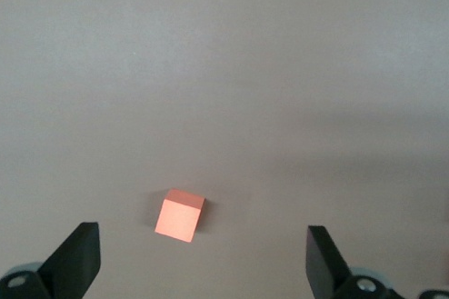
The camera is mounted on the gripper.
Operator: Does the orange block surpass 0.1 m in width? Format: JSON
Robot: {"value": false}
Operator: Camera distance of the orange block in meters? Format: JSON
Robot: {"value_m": 0.583}
